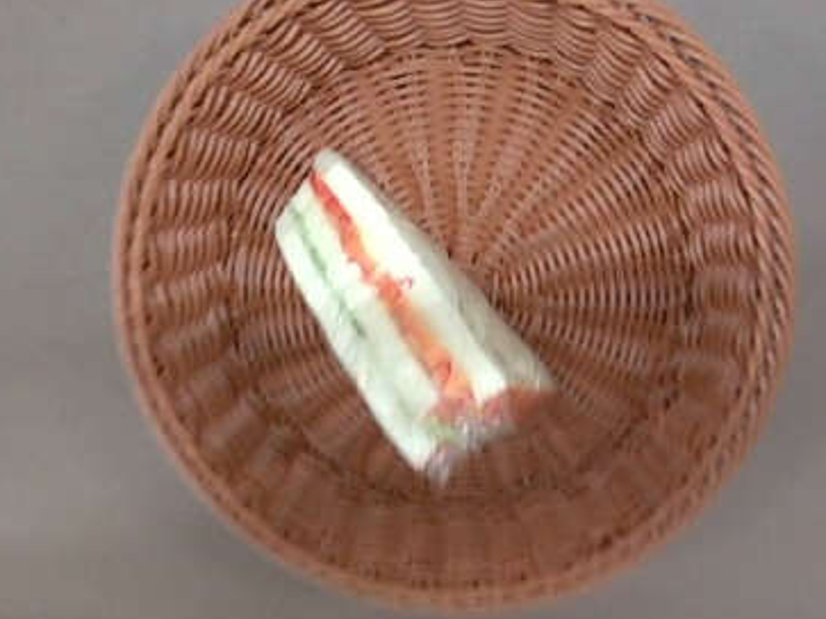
Is the breadth of the sandwich smaller than 3 inches? (Y/N)
Y
What's nearer the camera in this picture, the round reddish-brown basket or the sandwich?
the sandwich
Based on this photo, what's the distance between the round reddish-brown basket seen at [665, 194] and the sandwich seen at [406, 347]? No need to be exact. Write numbers in words.
six inches
